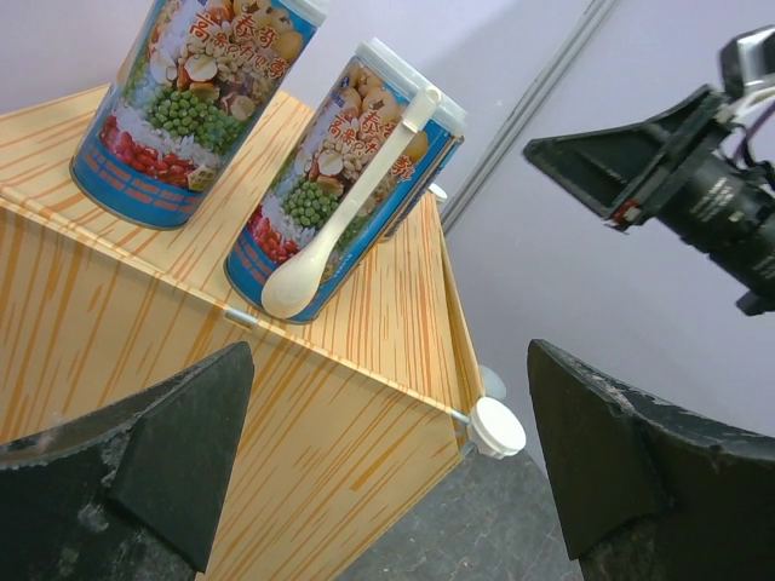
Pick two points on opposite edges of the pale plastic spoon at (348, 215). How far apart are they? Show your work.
Actual span ≈ 13.5 cm
Opposite edges: (270, 314), (441, 100)
Span in pixels = √((441 − 270)² + (314 − 100)²) = 274 px
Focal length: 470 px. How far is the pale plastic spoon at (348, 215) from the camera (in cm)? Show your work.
Depth = focal length × actual span / span in pixels = 470 × 13.5 / 274 = 23.2 cm
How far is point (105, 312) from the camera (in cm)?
22.8
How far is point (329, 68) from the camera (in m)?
0.656
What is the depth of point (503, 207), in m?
0.990
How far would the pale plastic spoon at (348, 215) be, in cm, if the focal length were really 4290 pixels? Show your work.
Depth = focal length × actual span / span in pixels = 4290 × 13.5 / 274 = 211.4 cm
